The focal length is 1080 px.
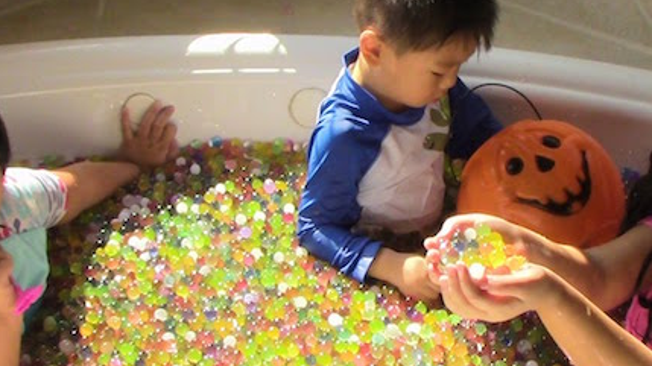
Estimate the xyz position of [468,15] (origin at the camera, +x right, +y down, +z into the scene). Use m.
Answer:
(0.17, -0.20, 1.30)

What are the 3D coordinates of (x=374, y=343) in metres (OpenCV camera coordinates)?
(0.06, 0.19, 1.31)

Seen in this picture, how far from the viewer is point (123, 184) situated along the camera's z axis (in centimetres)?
156

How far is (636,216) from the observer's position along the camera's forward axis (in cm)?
139

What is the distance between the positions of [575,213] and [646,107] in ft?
0.80

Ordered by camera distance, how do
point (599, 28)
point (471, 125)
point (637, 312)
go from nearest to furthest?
point (637, 312)
point (471, 125)
point (599, 28)

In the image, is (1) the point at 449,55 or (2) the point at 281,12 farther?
(2) the point at 281,12

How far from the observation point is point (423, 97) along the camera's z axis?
4.48 feet

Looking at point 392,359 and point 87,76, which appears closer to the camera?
point 392,359

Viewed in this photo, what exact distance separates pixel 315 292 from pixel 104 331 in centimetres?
27

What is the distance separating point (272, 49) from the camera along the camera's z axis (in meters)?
1.61

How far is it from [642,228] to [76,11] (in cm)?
106

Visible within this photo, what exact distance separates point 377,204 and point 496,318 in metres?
0.38

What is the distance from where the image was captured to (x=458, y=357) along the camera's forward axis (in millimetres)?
1293

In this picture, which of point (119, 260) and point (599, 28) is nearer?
point (119, 260)

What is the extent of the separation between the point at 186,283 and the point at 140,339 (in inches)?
4.4

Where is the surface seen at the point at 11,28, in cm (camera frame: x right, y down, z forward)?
(-53, -26, 182)

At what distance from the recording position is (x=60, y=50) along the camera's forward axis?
1567 millimetres

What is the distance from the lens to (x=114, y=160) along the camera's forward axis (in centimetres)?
161

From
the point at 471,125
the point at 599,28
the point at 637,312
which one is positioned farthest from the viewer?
the point at 599,28

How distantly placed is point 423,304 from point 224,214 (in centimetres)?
34

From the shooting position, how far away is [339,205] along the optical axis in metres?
1.41

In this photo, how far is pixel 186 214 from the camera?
1534 mm
